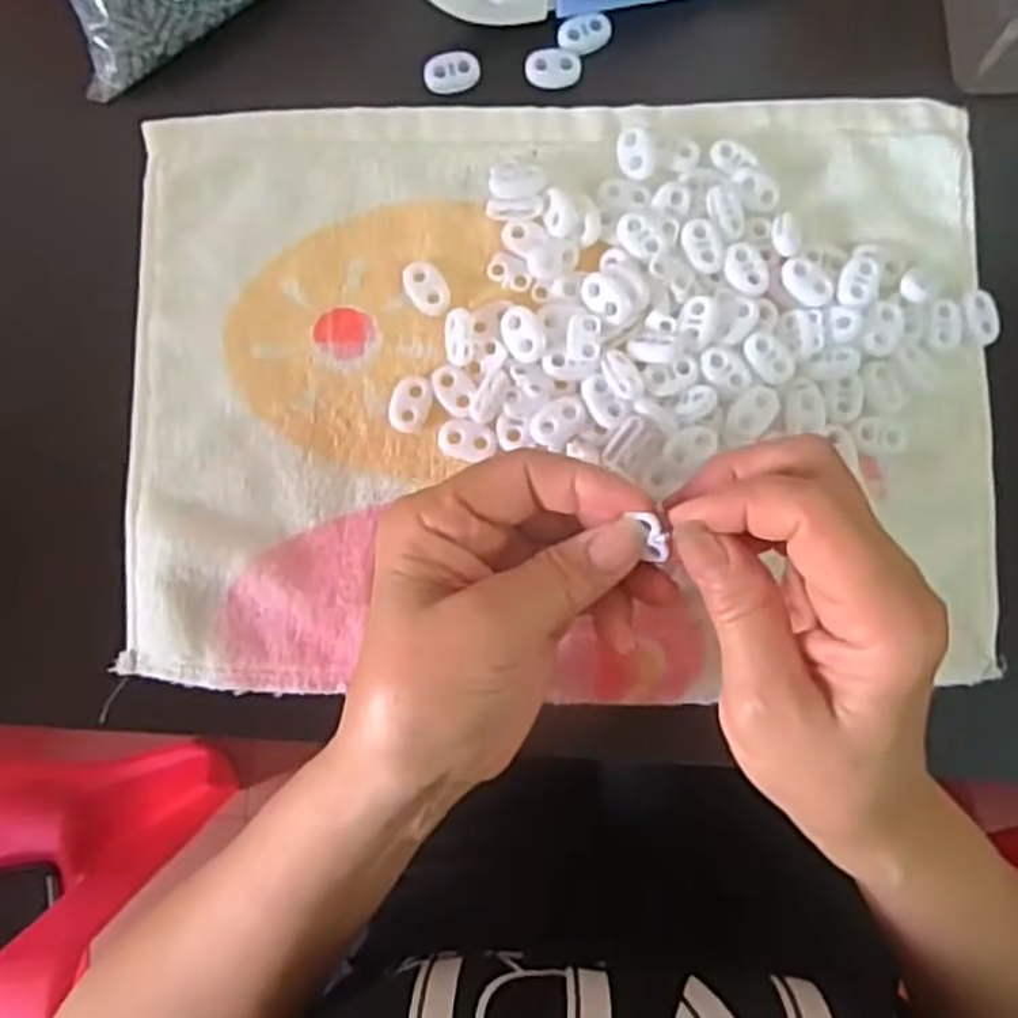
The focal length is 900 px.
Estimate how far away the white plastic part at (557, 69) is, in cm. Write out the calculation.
Edge pixels: (524, 69), (582, 69)
Real size ≈ 2.4 cm
Size in the image = 582 − 524 = 58 px
Depth = focal length × real size ÷ size in the image = 900 × 2.4 ÷ 58 = 37.2 cm
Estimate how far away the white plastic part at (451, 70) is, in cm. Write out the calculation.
Edge pixels: (422, 73), (481, 73)
Real size ≈ 2.4 cm
Size in the image = 481 − 422 = 59 px
Depth = focal length × real size ÷ size in the image = 900 × 2.4 ÷ 59 = 36.6 cm
